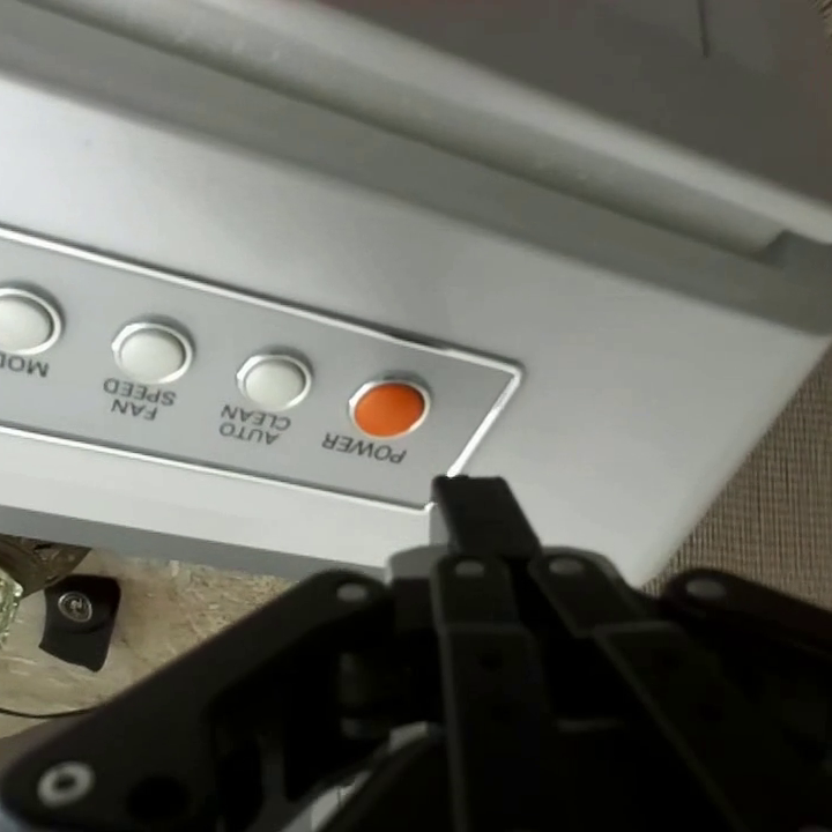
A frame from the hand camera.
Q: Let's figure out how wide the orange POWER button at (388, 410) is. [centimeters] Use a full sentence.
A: A grasp on the orange POWER button at (388, 410) requires a jaw opening of about 1.7 cm.
